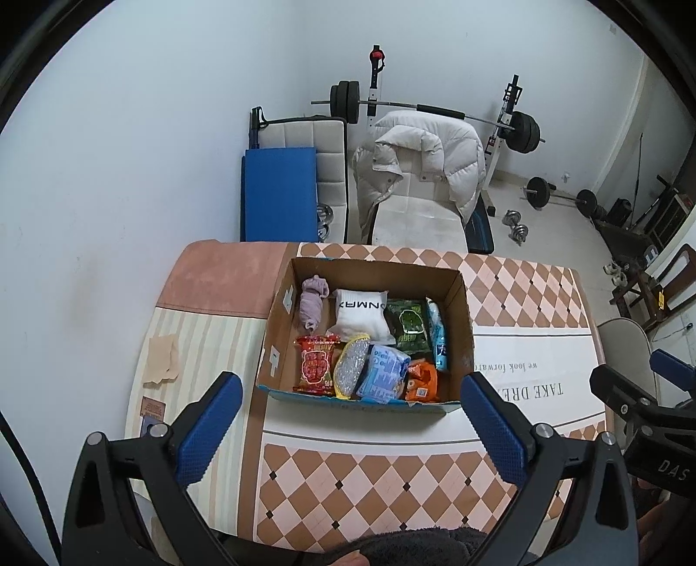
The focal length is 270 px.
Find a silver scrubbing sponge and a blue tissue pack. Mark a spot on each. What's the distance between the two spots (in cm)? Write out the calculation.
Silver scrubbing sponge: pixel (351, 366), depth ≈ 44.6 cm
Blue tissue pack: pixel (383, 372), depth ≈ 43.1 cm
Difference across the image ≈ 5.4 cm
Depth difference = 44.6 - 43.1 = 1.5 cm
Distance = √(difference across the image² + depth difference²) = √(5.4² + 1.5²) = 5.6 cm
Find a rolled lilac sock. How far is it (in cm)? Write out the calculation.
Location: (312, 305)
Edge pixels: (303, 328), (319, 276)
Span in the image = √((319 - 303)² + (328 - 276)²) = 54 px
Real span ≈ 10.6 cm
Distance from the camera = focal length · real span / span in the image = 270 · 10.6 / 54 = 53.0 cm
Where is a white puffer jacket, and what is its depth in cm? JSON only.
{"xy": [465, 160], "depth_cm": 99.9}
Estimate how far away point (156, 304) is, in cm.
56.4
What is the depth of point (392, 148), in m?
1.02
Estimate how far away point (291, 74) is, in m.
1.16
